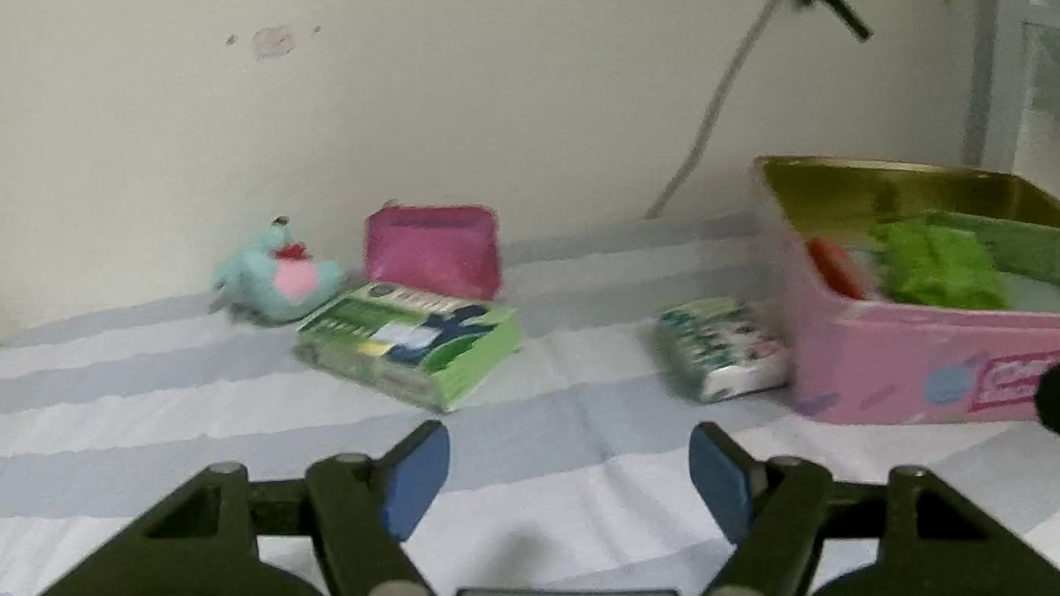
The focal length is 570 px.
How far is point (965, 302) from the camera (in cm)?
26.5
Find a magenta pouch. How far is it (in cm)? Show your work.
Position in the image: (432, 248)
Endpoints: (363, 249), (500, 254)
Size in pixels = √((500 − 363)² + (254 − 249)²) = 137 px
Real size ≈ 10.0 cm
Depth = focal length × real size ÷ size in pixels = 570 × 10.0 ÷ 137 = 41.6 cm
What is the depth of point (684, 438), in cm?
26.6
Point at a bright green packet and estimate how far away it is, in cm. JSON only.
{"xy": [937, 267], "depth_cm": 28.3}
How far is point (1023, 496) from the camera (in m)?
0.198
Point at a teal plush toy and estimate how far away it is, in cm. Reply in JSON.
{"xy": [275, 275], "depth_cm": 36.5}
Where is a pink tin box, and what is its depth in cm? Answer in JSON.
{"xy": [987, 359], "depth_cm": 22.5}
